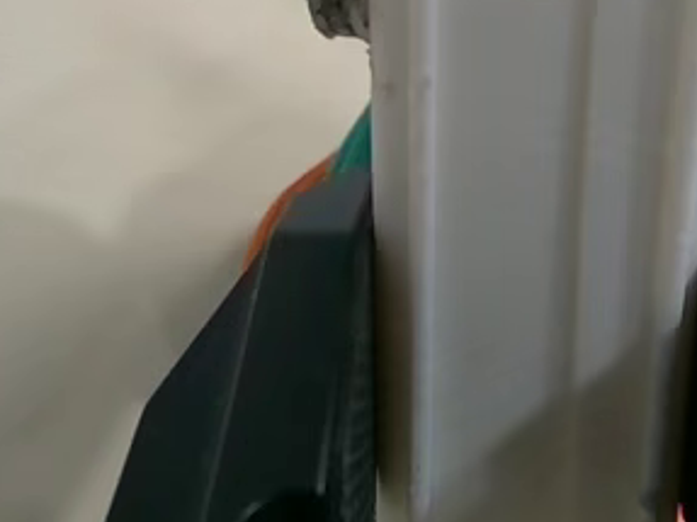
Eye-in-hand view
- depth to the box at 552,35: 67 millimeters
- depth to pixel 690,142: 67 millimeters
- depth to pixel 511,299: 72 millimeters
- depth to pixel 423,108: 69 millimeters
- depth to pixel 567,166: 68 millimeters
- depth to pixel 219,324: 70 millimeters
